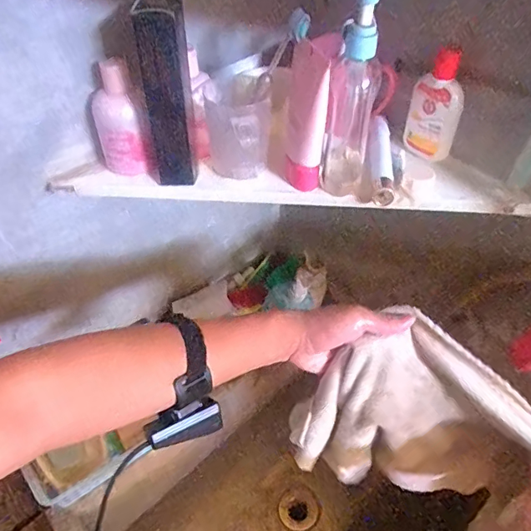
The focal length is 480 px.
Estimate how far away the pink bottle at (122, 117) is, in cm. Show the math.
Opposite edges: (102, 60), (134, 176)
Physical size ≈ 13.0 cm
Apparent size = √((134 - 102)² + (176 - 60)²) = 120 px
Depth = focal length × physical size / apparent size = 480 × 13.0 / 120 = 52.0 cm
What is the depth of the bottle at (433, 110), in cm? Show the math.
Opposite edges: (451, 45), (425, 159)
Physical size ≈ 13.1 cm
Apparent size = √((451 - 425)² + (159 - 45)²) = 117 px
Depth = focal length × physical size / apparent size = 480 × 13.1 / 117 = 53.7 cm
